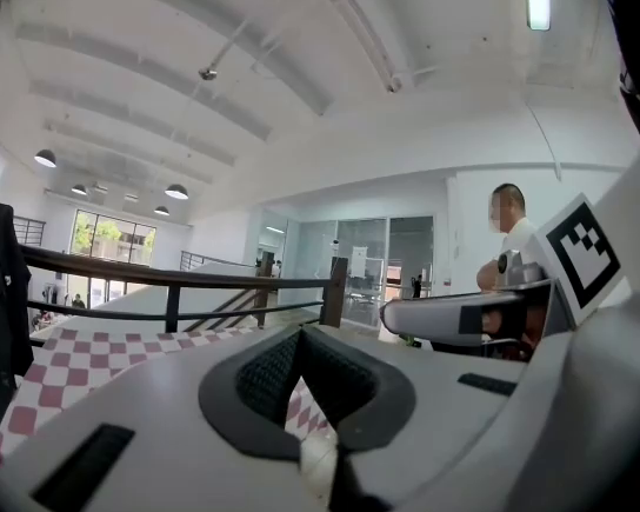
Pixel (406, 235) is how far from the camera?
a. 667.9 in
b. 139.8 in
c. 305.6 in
b. 139.8 in
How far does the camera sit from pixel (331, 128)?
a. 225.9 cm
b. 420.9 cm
a. 225.9 cm
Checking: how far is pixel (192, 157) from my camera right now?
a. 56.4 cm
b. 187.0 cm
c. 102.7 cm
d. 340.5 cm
d. 340.5 cm
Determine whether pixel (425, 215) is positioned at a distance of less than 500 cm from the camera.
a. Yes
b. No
a. Yes
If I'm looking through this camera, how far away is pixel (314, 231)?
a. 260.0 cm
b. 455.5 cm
b. 455.5 cm
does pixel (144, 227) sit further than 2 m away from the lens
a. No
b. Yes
b. Yes
